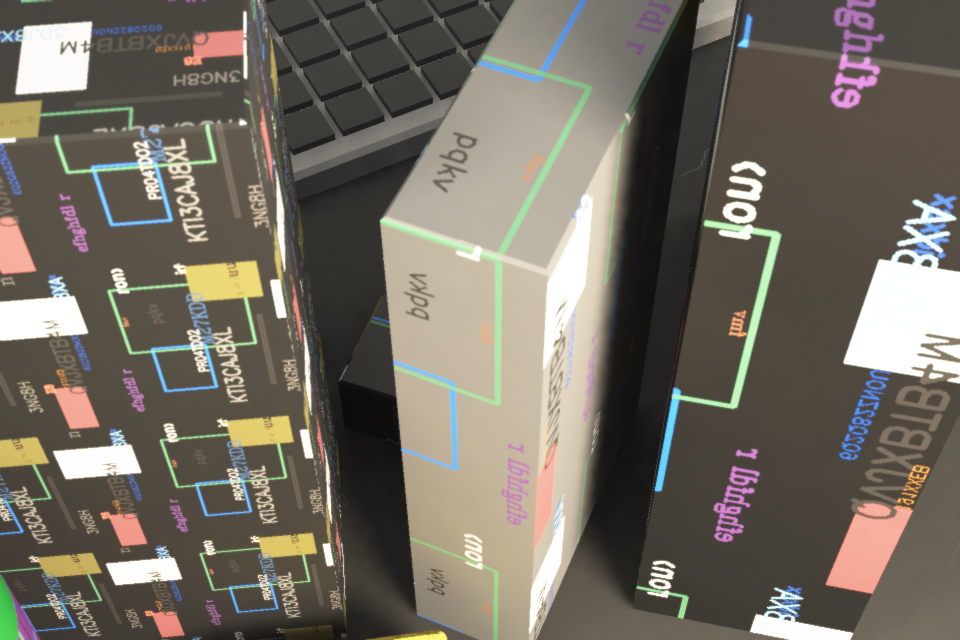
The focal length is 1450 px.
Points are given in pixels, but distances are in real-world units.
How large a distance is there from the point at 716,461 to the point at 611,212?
0.242 feet

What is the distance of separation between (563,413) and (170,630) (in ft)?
0.454

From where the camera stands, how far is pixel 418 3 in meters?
0.543

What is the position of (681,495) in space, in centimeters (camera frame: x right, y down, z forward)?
(5.0, 4.3, 35.9)

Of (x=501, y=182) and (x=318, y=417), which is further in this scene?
(x=318, y=417)

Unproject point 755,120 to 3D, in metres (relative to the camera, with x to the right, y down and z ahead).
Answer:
(0.048, -0.035, 0.253)

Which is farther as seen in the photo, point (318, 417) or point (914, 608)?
point (914, 608)

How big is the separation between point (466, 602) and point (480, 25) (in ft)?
0.766

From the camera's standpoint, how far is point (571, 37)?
0.302 m

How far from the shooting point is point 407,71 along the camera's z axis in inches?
20.53

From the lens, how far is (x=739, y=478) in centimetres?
34.7

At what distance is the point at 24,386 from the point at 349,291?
19.5cm

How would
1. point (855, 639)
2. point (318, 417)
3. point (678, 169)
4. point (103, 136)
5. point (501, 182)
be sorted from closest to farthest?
1. point (103, 136)
2. point (501, 182)
3. point (318, 417)
4. point (855, 639)
5. point (678, 169)

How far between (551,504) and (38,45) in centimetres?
16.7

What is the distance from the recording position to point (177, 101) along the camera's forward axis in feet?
0.808

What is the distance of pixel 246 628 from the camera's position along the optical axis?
1.310 ft

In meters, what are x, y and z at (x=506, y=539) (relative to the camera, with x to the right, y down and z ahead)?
(0.006, 0.054, 0.355)

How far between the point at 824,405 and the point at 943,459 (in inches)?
5.80

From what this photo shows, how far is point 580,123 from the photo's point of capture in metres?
0.287

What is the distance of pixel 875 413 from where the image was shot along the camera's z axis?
314mm

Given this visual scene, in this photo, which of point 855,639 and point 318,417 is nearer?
point 318,417

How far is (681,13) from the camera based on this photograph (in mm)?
307

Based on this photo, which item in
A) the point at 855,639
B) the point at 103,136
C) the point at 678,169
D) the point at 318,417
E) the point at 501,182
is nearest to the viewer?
the point at 103,136
